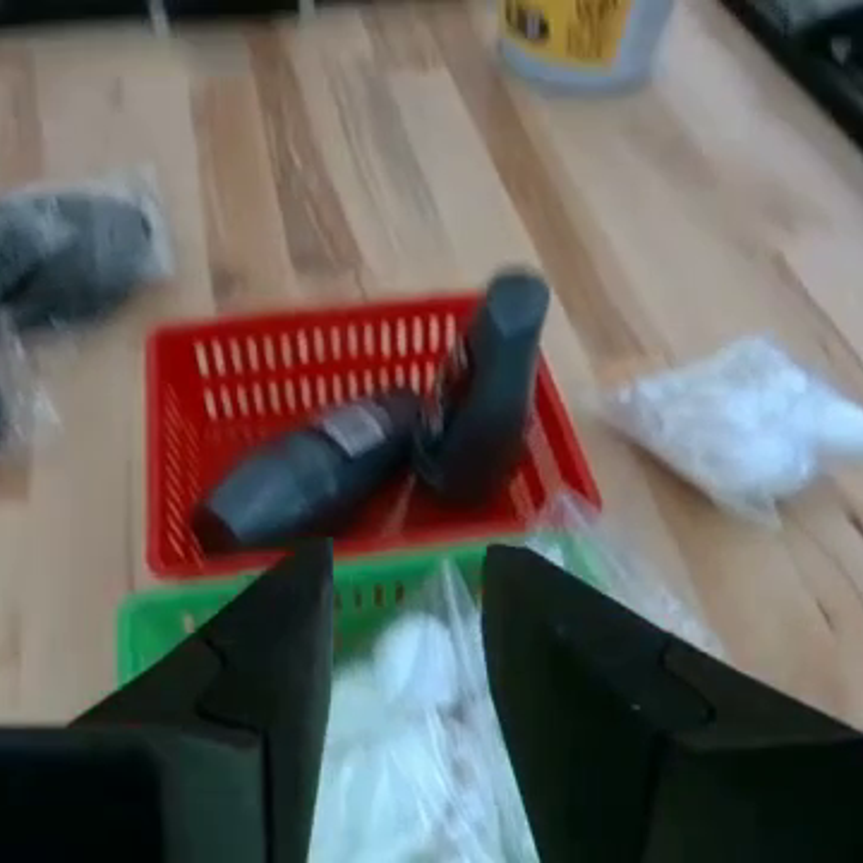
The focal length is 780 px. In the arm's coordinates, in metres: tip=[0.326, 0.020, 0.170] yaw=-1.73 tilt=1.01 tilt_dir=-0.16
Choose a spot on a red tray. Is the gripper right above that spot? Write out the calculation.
Red tray: pixel (212, 360)
Spot straight below the gripper: (374, 792)
Gap right in the picture ≈ -0.062 m
Gap up in the picture ≈ 0.170 m
Picture right, in the arm's axes = (cos(yaw), sin(yaw)) = (cos(-1.73), sin(-1.73)) = (-0.159, -0.987)
Picture up, in the arm's axes = (-sin(yaw), cos(yaw)) = (0.987, -0.159)
Move = gap right × picture right + gap up × picture up = -0.062 × (-0.159, -0.987) + 0.170 × (0.987, -0.159) = (0.178, 0.034) m
New position = tip + move = (0.326, 0.020) + (0.178, 0.034) = (0.504, 0.054) m
Length of the move = √(0.178² + 0.034²) = 0.181 m
Lined up (within 0.02 m)? 0.181 ≥ 0.02, so no
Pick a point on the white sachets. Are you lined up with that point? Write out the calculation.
White sachets: pixel (394, 684)
Spot straight below the gripper: (374, 792)
Gap right in the picture ≈ 0.007 m
Gap up in the picture ≈ 0.030 m
Picture right, in the arm's axes = (cos(yaw), sin(yaw)) = (cos(-1.73), sin(-1.73)) = (-0.159, -0.987)
Picture up, in the arm's axes = (-sin(yaw), cos(yaw)) = (0.987, -0.159)
Move = gap right × picture right + gap up × picture up = 0.007 × (-0.159, -0.987) + 0.030 × (0.987, -0.159) = (0.028, -0.012) m
New position = tip + move = (0.326, 0.020) + (0.028, -0.012) = (0.354, 0.008) m
Length of the move = √(0.028² + (-0.012)²) = 0.030 m
Lined up (within 0.02 m)? 0.030 ≥ 0.02, so no
